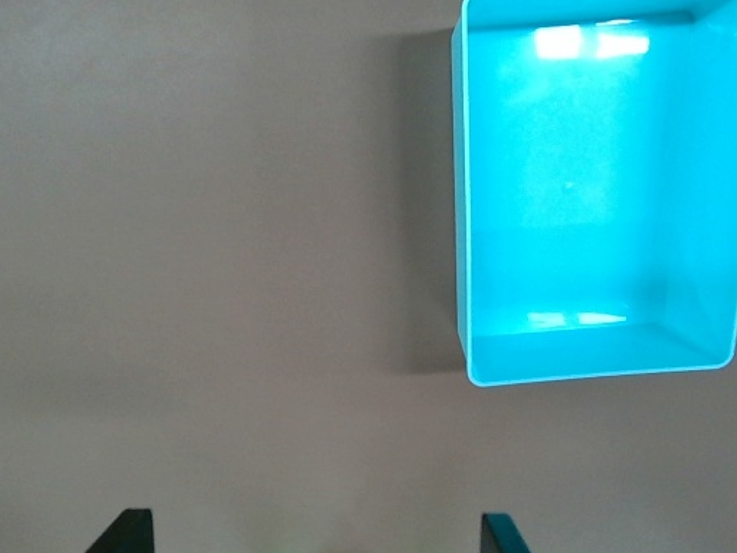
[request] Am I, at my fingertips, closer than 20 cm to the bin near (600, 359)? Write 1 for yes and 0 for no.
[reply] 0
